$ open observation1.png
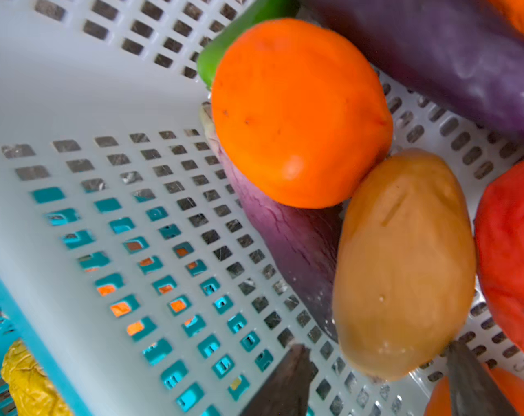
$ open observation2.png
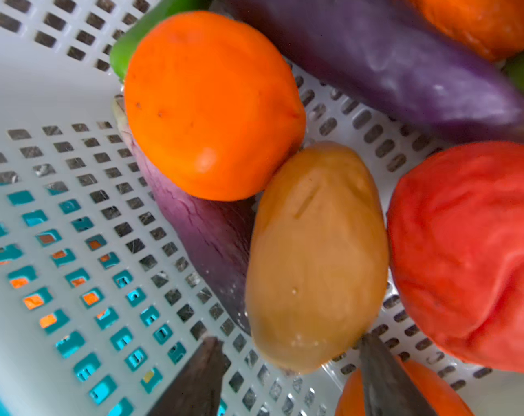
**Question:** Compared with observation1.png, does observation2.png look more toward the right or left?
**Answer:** right

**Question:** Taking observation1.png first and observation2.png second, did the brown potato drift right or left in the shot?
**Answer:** left

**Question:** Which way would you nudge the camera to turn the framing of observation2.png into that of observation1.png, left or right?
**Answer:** left

